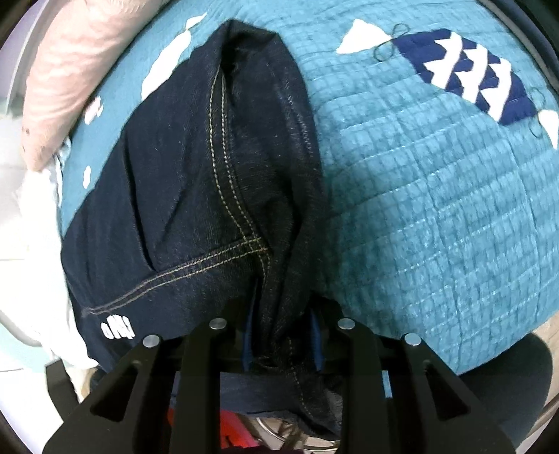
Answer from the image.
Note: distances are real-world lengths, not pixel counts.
straight-line distance the point at (x=306, y=296) to the point at (x=333, y=204) ... 4.8 centimeters
measured depth of the point at (x=425, y=286) ... 9.2 centimeters
distance from camera to the point at (x=132, y=72) ... 21.3 centimeters
the point at (x=219, y=195) depth estimate ... 11.9 centimeters
